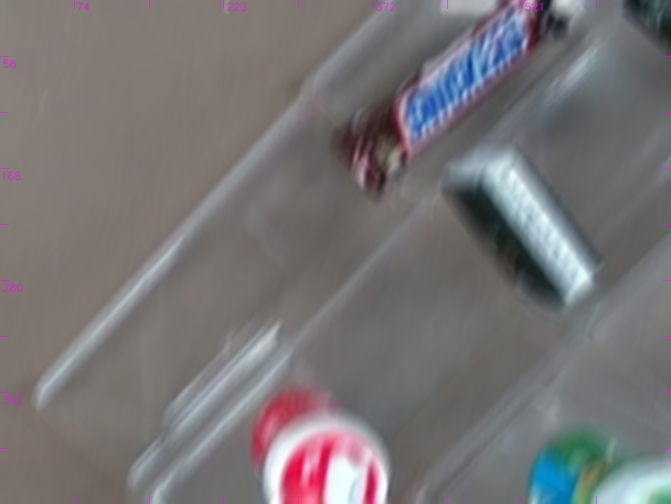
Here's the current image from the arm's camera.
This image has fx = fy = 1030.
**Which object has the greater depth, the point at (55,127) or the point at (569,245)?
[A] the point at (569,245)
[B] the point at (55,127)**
[B] the point at (55,127)

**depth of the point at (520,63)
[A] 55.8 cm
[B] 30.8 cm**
[A] 55.8 cm

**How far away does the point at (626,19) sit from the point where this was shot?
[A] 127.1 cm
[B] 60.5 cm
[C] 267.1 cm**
[B] 60.5 cm

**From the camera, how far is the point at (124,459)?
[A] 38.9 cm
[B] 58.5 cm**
[B] 58.5 cm

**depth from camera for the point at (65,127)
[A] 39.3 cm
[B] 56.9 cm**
[B] 56.9 cm

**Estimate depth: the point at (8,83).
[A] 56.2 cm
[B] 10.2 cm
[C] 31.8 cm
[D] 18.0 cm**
[A] 56.2 cm

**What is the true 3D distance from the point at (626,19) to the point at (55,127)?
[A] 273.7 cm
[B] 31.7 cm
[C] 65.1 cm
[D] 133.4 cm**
[B] 31.7 cm

